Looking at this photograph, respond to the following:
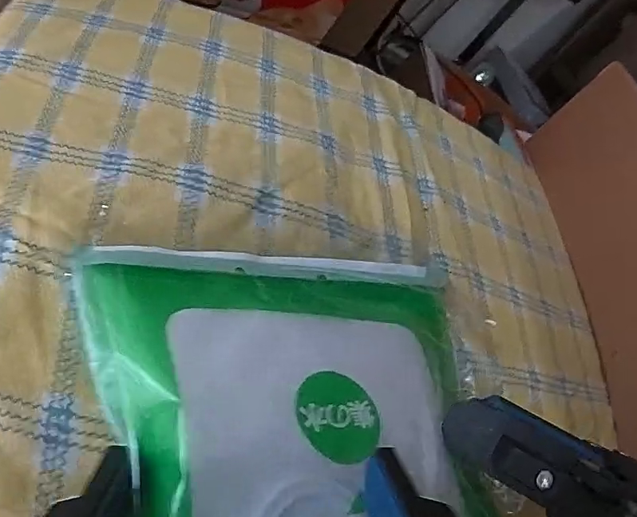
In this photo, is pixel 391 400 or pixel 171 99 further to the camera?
pixel 171 99

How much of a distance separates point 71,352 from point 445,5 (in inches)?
43.30

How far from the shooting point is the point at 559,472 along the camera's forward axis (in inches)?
4.73

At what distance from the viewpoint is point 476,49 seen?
0.964m

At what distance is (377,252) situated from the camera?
0.202m

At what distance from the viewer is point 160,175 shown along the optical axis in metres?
0.168

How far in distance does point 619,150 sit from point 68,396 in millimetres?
349

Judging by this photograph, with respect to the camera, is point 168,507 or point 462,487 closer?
point 168,507

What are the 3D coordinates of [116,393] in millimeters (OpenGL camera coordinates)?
(-51, -34, -114)

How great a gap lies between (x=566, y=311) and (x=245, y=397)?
230mm

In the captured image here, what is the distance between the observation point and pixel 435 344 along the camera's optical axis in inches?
7.08

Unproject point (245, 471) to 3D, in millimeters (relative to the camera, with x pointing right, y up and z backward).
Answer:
(-17, -52, -113)

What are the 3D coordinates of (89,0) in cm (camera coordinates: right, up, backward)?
(-10.8, 13.6, -20.7)

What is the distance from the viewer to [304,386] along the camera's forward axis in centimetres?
13.5

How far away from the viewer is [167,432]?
11.0 centimetres

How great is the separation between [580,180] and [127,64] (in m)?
0.300

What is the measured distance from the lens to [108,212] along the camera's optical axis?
14.8cm

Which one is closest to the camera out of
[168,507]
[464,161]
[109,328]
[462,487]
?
[168,507]

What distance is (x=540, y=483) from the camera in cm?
12.3

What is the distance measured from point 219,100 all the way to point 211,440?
14.8 centimetres

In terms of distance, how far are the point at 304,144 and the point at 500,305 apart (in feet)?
0.401

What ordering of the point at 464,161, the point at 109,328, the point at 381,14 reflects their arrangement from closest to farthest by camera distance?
the point at 109,328
the point at 464,161
the point at 381,14

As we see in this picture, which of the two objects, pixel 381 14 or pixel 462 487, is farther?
pixel 381 14
